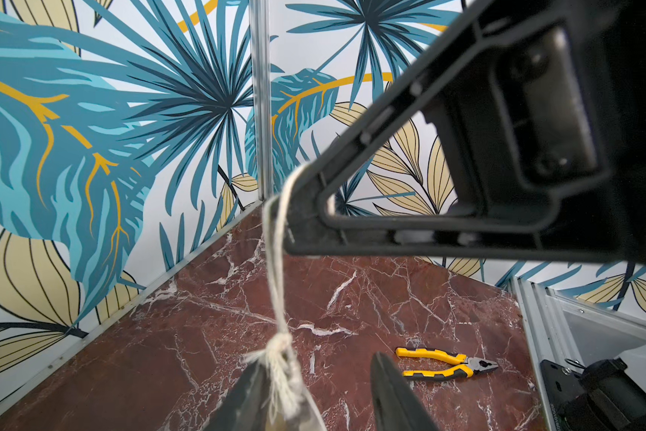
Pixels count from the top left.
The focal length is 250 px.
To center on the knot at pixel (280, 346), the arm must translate left.
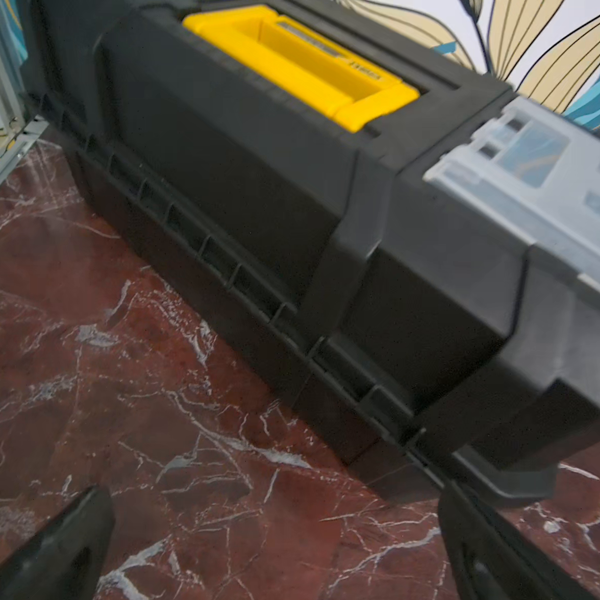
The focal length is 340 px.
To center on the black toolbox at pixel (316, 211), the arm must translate right.
